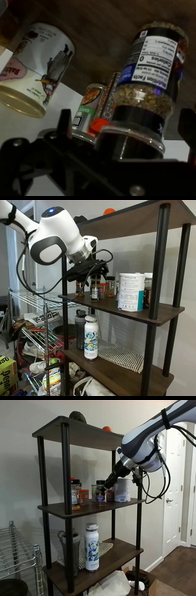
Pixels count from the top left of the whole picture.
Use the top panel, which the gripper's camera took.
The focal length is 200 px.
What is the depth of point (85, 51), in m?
0.267
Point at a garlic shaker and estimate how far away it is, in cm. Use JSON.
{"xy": [87, 105], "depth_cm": 31.3}
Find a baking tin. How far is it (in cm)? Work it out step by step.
Position in the image: (36, 65)
Endpoints: (13, 55), (58, 83)
Apparent span = √((58 − 13)² + (83 − 55)²) = 53 px
Physical span ≈ 6.0 cm
Depth = focal length × physical span ÷ apparent span = 200 × 6.0 ÷ 53 = 22.6 cm
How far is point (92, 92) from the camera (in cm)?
32.5
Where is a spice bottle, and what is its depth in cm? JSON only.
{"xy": [150, 65], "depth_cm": 16.3}
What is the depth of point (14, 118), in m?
0.434
